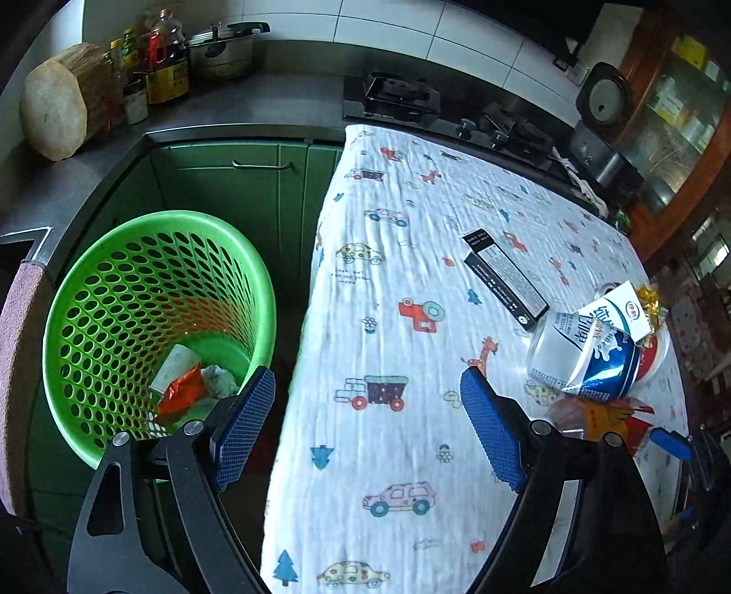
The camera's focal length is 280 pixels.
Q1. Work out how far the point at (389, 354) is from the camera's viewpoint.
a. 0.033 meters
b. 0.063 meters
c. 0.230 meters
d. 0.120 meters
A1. c

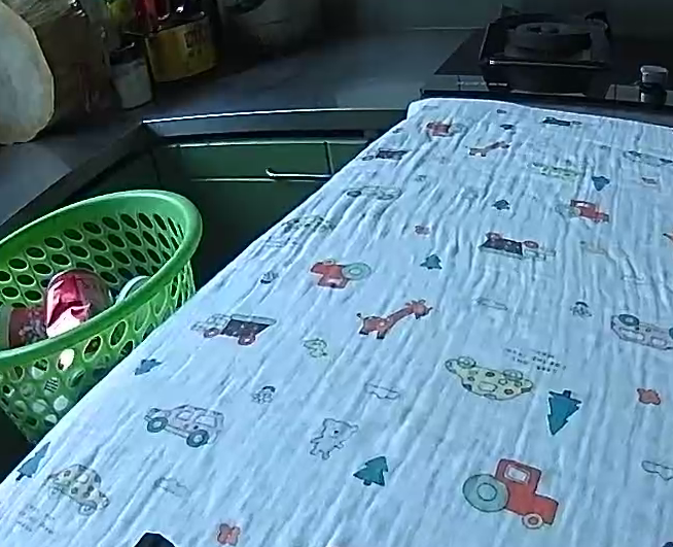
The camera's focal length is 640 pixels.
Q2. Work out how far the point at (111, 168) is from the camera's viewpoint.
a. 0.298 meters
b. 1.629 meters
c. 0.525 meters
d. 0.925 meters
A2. d

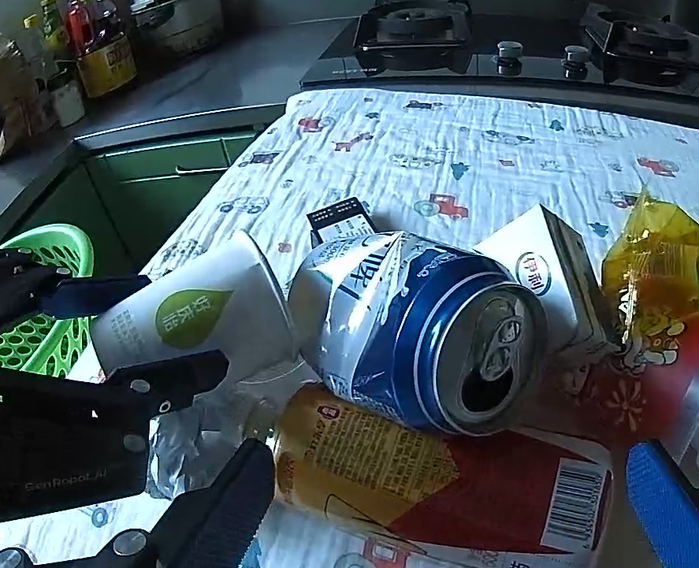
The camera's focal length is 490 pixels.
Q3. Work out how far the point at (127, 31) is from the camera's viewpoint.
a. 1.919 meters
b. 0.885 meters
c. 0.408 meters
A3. b

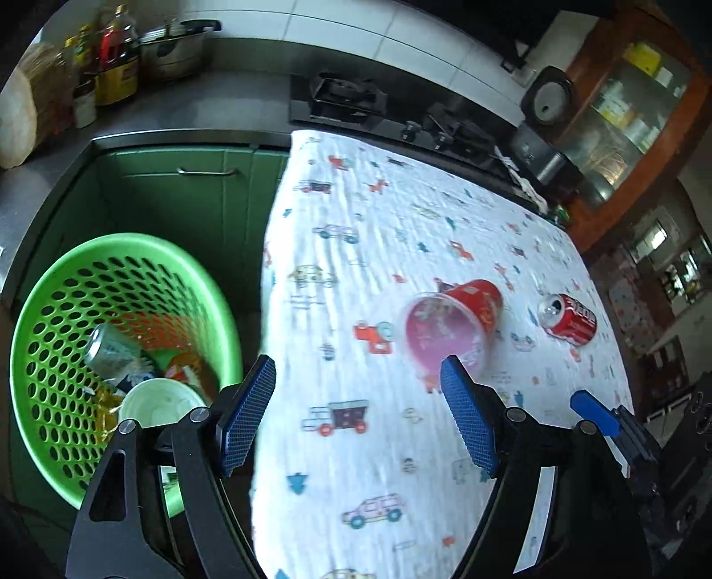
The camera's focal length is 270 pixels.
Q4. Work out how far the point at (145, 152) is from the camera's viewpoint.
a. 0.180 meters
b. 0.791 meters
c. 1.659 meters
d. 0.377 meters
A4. d

